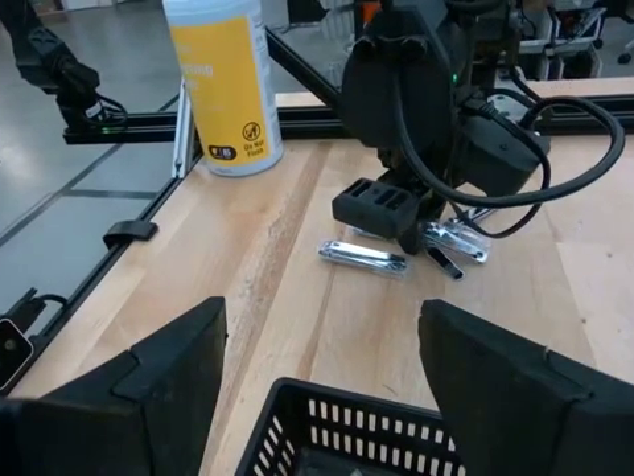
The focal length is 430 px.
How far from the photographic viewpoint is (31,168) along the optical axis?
2.434 m

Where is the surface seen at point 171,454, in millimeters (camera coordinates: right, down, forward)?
(-24, 35, 66)

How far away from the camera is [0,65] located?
408.9 cm

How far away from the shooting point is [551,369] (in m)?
0.070

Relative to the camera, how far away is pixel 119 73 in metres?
3.436

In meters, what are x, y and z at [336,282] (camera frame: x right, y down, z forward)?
(0.015, 0.038, 0.372)

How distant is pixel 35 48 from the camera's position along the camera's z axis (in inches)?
21.65

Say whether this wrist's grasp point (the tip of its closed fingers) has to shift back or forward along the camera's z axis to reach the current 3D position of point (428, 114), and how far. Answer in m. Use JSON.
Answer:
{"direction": "forward", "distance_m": 0.126}

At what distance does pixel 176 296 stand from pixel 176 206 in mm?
153

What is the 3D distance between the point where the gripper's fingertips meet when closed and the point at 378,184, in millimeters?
199

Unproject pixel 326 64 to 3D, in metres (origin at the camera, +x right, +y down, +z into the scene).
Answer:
(0.058, -1.138, 2.811)

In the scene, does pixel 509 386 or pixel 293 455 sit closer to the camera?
pixel 509 386

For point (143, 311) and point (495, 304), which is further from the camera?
point (143, 311)

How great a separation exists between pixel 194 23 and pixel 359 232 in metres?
0.268

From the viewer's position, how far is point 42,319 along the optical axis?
1.184ft

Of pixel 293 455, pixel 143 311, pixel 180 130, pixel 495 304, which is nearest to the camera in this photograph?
pixel 293 455

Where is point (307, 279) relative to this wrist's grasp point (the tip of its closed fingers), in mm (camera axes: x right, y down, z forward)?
(-10, 18, 269)

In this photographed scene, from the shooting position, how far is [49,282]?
1.597 m

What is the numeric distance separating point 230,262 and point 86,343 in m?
0.143

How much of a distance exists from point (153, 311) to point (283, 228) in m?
0.152

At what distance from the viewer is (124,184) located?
2.165 metres

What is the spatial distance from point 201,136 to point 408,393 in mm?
383

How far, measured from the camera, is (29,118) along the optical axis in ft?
10.162

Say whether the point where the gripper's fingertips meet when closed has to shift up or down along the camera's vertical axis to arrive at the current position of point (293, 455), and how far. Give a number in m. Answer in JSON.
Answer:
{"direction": "down", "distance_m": 0.110}

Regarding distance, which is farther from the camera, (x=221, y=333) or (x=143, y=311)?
(x=143, y=311)

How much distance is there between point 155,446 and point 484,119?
0.291 metres

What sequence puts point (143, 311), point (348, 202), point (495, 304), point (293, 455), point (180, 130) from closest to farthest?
point (293, 455) → point (348, 202) → point (495, 304) → point (143, 311) → point (180, 130)
